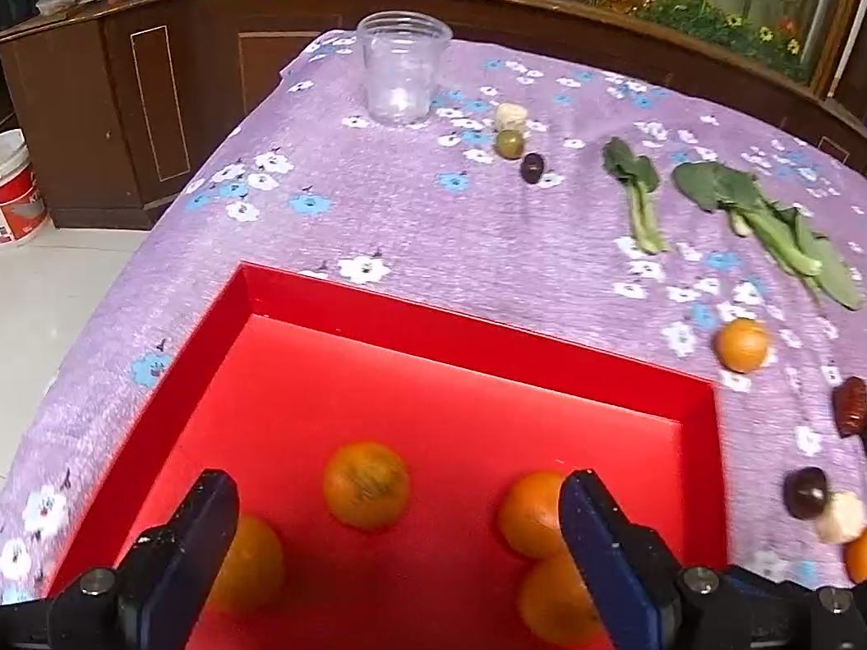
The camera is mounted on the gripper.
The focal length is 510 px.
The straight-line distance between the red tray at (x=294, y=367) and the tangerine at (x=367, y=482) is 82 mm.
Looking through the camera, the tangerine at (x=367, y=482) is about 172 mm away.
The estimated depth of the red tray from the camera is 234 mm.
